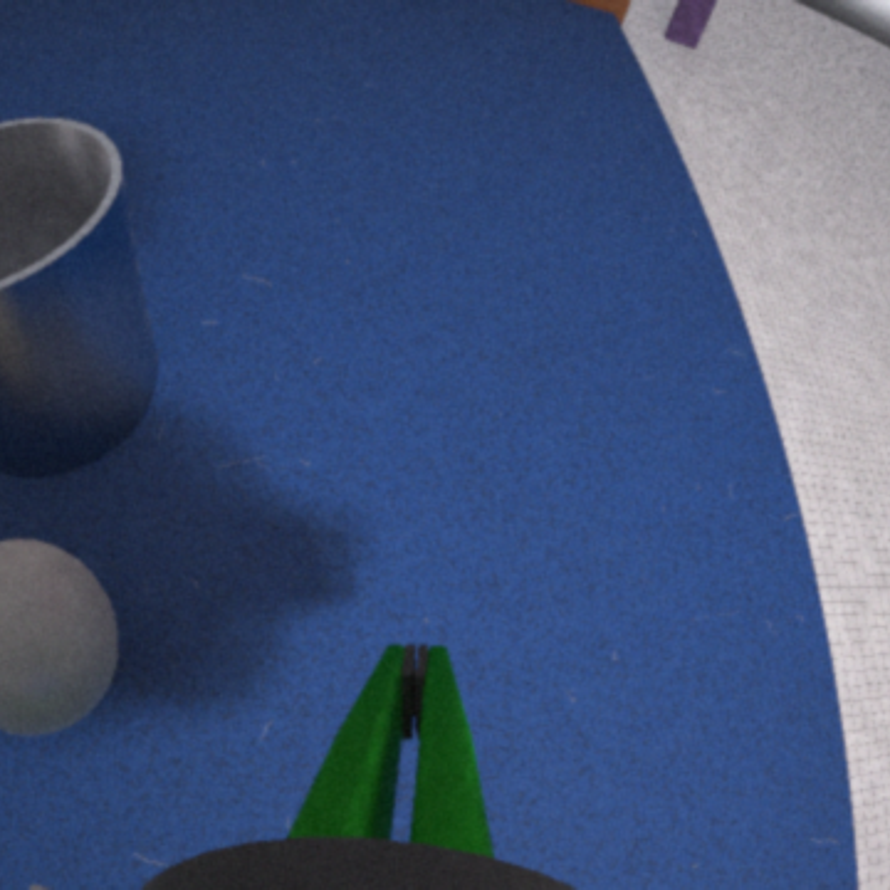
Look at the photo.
- up or down, gripper frame, gripper line to the mug @ (x=35, y=332), how far
[m]
- Up by 0.085 m.
- is the mug @ (x=35, y=332) more right than the gripper fingers
True or false?
- False.
- You're trying to reach the ball @ (x=25, y=636). Move left or right?
- Left.
- Suppose you drive the end effector forward by 0.0099 m. Would you still come up short of the mug @ (x=35, y=332)? True or false?
- True.
- Check the distance from my fingertips to point (x=50, y=362). [m]
- 0.138 m.
- distance from camera to the ball @ (x=25, y=636)? [m]
- 0.143 m.
